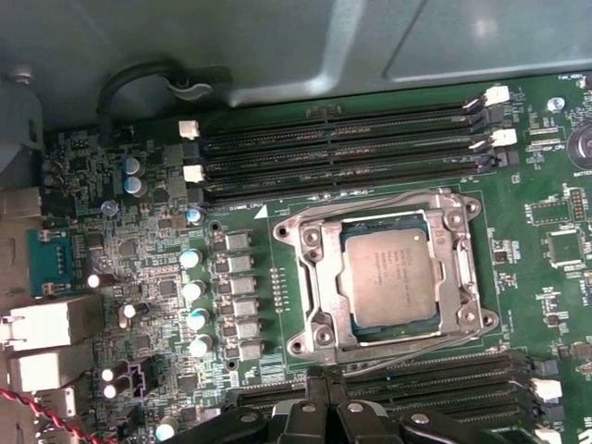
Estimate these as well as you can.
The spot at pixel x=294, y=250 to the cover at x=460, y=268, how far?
distance from the spot at pixel x=294, y=250 to the cover at x=460, y=268 is roughly 80 mm
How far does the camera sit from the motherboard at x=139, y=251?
The range from the camera to the motherboard at x=139, y=251 is 176 mm.
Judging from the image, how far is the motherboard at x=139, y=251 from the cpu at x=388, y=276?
Measured point to point, the motherboard at x=139, y=251 and the cpu at x=388, y=276 are 119 mm apart.
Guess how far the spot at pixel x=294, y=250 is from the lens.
Seen from the camera, the spot at pixel x=294, y=250 lies at a depth of 177 mm.
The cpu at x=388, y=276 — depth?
The depth of the cpu at x=388, y=276 is 169 mm.
